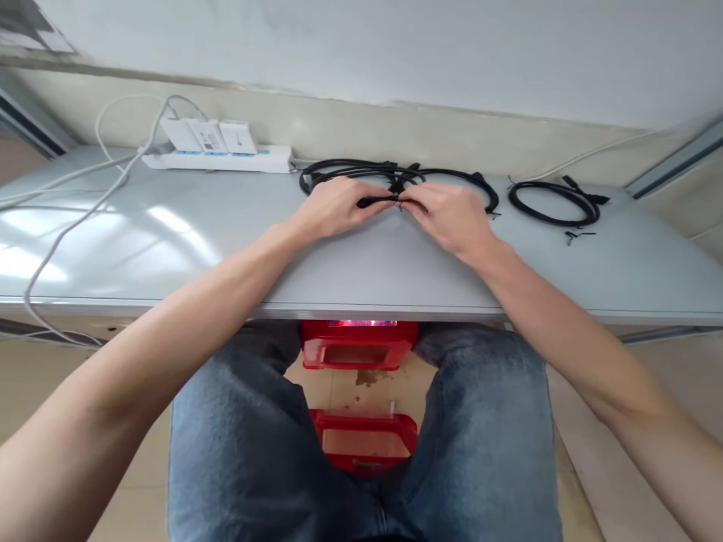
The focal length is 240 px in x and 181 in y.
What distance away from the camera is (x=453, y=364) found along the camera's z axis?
0.377 meters

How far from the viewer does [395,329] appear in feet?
1.854

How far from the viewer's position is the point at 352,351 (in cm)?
85.7

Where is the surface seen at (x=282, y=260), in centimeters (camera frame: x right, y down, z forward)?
(-8.5, -1.5, 26.2)

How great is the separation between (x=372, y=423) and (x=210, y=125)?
3.126 ft

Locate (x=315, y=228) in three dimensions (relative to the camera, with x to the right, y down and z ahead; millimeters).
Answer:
(-51, -64, 273)

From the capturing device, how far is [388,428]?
68.0 centimetres

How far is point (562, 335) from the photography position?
234mm

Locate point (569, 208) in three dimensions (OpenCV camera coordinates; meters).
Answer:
(0.377, -0.149, 0.415)

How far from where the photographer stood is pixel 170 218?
653 mm

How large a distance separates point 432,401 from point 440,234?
38.2 centimetres

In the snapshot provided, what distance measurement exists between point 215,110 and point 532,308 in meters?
0.610

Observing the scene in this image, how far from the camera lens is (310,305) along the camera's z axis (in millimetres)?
281

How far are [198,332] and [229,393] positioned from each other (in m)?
0.158

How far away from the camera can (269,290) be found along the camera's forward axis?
262 mm

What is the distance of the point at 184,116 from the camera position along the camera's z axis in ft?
1.187
